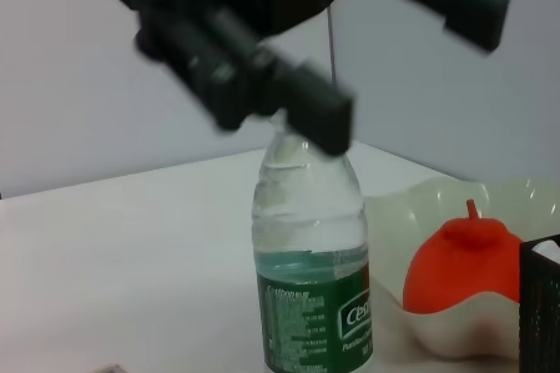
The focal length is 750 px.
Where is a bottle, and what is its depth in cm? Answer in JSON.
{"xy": [308, 218], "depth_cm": 37.1}
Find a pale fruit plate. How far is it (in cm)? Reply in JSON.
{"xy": [478, 327], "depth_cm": 41.2}
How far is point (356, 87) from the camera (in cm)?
94.2
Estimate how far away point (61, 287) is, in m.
0.576
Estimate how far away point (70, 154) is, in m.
0.834
